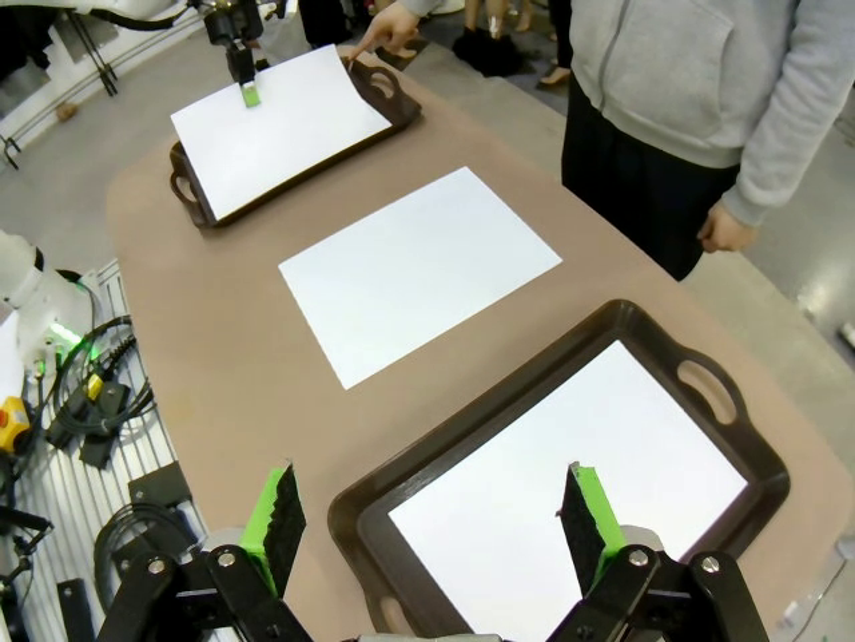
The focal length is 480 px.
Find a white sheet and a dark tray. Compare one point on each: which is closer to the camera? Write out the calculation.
White sheet: pixel (432, 260), depth ≈ 58.1 cm
Dark tray: pixel (381, 558), depth ≈ 41.4 cm
Comparison: 41.4 < 58.1
Answer: dark tray
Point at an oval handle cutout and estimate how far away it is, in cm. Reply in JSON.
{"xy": [692, 373], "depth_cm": 45.7}
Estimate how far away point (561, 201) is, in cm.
60.6
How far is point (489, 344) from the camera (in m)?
0.517
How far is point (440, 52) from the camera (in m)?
2.431
